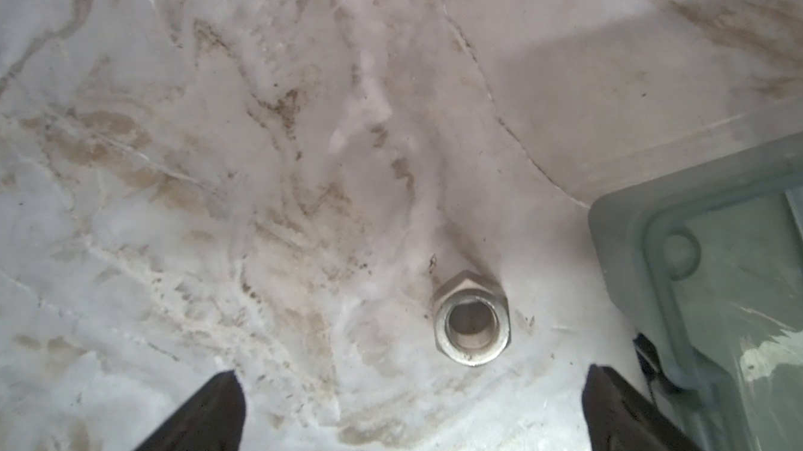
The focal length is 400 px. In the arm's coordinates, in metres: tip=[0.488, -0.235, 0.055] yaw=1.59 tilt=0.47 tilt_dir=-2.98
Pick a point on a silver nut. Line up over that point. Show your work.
Silver nut: pixel (470, 326)
Going straight down, the gripper lands at: (422, 326)
Error right in the image ≈ 0.017 m
Error up in the image ≈ 0.002 m
Image right, in the arm's axes = (cos(yaw), sin(yaw)) = (cos(1.59), sin(1.59)) = (-0.019, 1.000)
Image up, in the arm's axes = (-sin(yaw), cos(yaw)) = (-1.000, -0.019)
Move = error right * image right + error up * image up = 0.017 * (-0.019, 1.000) + 0.002 * (-1.000, -0.019) = (-0.002, 0.017) m
New position = tip + move = (0.488, -0.235) + (-0.002, 0.017) = (0.486, -0.218) m
Distance to move = sqrt((-0.002)^2 + 0.017^2) = 0.017 m
Already lined up (within 0.02 m)? 0.017 < 0.02, so yes
